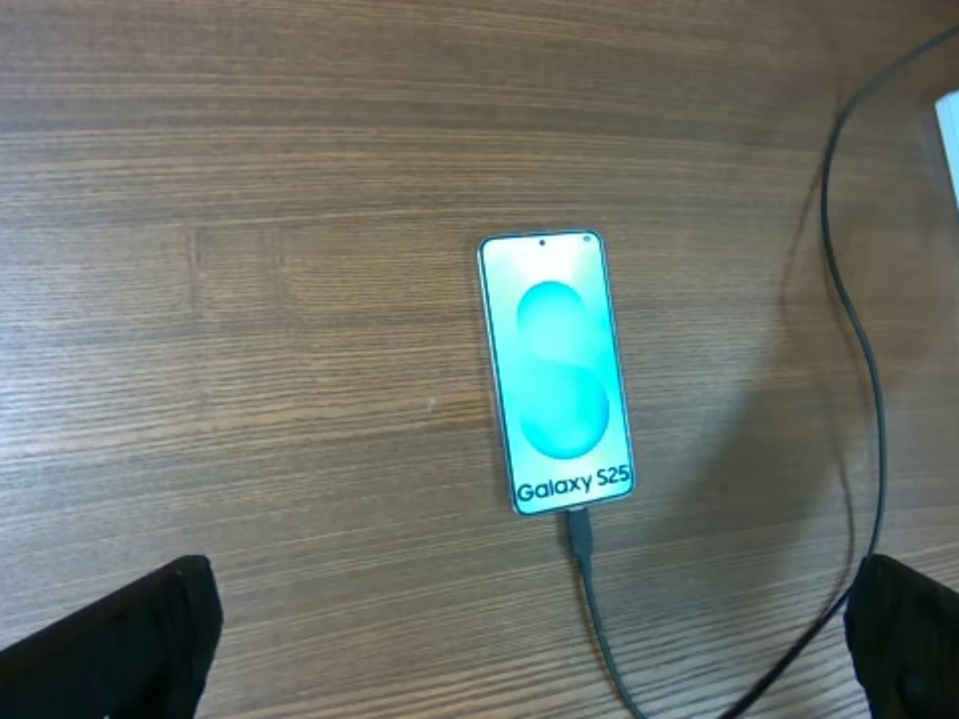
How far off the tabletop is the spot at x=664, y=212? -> Its height is 0.000 meters.
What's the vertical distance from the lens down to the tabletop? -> It's 0.329 meters up.
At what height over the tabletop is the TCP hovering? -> The drop is 0.237 meters.
